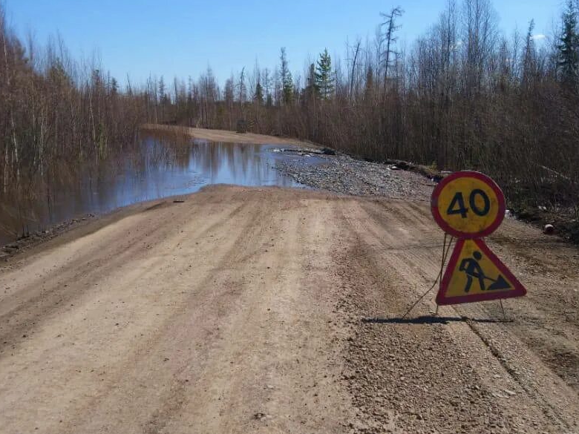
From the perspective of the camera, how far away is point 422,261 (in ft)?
26.8

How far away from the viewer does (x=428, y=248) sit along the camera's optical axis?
359 inches

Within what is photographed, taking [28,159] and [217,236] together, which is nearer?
[217,236]

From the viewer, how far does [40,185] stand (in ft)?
65.1

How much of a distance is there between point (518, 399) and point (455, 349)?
0.95 metres

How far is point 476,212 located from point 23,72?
25.9 metres

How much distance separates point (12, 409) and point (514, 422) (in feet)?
11.8

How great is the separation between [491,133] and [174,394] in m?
17.8

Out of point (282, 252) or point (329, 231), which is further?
point (329, 231)

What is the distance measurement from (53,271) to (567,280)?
730 centimetres

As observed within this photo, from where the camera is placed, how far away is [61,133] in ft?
85.2

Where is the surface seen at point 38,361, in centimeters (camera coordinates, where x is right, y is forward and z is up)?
(-223, 483, -129)

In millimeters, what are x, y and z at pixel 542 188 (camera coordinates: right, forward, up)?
(7101, 15292, 791)

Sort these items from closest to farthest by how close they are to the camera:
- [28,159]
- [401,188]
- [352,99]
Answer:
[401,188] < [28,159] < [352,99]

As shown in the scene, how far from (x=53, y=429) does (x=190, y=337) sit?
1.72 m

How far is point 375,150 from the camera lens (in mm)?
34859

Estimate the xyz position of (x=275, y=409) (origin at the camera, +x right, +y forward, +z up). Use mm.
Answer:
(-100, 3954, -1404)

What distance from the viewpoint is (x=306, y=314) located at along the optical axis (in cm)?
586

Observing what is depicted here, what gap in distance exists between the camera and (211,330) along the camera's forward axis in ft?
17.8

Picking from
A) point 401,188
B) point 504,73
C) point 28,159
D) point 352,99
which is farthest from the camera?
point 352,99

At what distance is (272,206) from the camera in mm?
13392

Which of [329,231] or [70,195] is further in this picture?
[70,195]

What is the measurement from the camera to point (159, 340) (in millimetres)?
5242
